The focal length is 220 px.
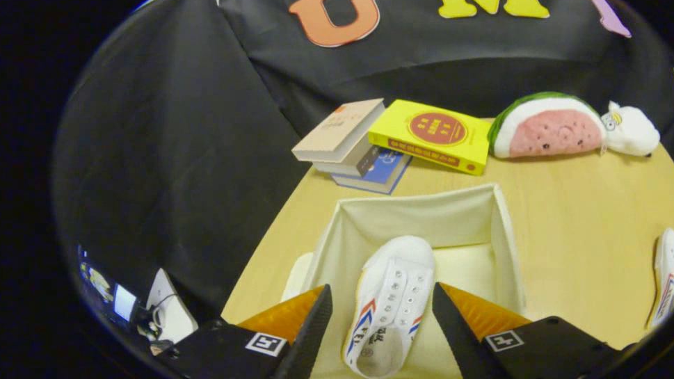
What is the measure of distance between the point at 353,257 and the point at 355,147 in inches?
12.32

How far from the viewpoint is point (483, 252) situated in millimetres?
262

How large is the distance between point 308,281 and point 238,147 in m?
0.789

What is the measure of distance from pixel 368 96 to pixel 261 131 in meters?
0.471

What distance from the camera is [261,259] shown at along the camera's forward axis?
49.3 cm

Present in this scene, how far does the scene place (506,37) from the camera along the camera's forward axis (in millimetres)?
352

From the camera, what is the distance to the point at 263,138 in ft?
2.955

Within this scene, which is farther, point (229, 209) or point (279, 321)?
point (229, 209)

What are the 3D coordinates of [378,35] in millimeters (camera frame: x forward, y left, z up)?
(557, -98, 577)

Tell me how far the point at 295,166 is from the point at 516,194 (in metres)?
0.900

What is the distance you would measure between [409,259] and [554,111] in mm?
430

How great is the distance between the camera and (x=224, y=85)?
2.365 feet

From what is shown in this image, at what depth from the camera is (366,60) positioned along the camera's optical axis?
646 mm

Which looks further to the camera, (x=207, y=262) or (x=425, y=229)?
(x=207, y=262)

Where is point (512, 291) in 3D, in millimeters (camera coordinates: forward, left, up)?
(120, -134, -97)

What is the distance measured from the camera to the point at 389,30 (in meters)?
0.527

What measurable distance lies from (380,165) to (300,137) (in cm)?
62.8

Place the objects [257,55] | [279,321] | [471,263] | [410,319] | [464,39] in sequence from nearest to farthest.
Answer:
[279,321]
[410,319]
[471,263]
[464,39]
[257,55]

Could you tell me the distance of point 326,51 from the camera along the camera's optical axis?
676 millimetres

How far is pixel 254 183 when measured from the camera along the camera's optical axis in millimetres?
900

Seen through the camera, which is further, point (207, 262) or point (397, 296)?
point (207, 262)

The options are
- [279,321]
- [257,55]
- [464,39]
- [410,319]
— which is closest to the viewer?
[279,321]

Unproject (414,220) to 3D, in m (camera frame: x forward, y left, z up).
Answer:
(0.257, -0.092, -0.043)
